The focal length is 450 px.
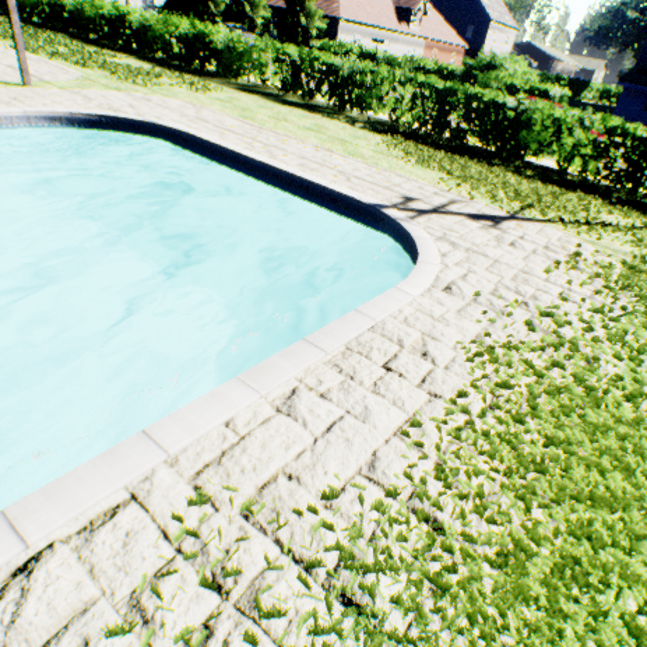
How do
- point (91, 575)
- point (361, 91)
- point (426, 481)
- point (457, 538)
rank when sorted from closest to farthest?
point (91, 575) < point (457, 538) < point (426, 481) < point (361, 91)

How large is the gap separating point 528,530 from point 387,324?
249 cm

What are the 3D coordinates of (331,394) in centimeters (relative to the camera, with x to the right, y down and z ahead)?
(9, 61, 383)

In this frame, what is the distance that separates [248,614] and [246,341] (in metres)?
7.00

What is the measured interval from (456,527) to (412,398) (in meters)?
1.21

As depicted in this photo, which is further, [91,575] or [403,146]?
[403,146]

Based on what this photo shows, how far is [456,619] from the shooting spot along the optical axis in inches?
95.7

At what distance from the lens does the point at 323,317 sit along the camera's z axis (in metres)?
10.1

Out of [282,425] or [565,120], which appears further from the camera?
[565,120]

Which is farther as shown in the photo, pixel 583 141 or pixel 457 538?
pixel 583 141

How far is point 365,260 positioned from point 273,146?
4.31 meters

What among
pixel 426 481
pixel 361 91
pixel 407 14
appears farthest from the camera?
pixel 407 14

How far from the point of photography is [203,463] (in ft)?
10.3

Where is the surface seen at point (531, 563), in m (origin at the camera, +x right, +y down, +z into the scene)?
(1.29, 1.47, 2.66)

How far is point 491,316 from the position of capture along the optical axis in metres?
5.27

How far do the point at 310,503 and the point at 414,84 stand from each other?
48.9 feet

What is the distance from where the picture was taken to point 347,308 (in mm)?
9503

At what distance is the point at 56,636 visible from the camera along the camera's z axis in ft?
7.44

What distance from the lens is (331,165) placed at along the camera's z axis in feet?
33.4

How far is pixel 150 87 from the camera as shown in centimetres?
1538

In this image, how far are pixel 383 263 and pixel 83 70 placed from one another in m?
14.5

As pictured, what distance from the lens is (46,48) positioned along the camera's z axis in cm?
1965

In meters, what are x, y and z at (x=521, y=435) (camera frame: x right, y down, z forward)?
(1.61, 0.90, 3.49)
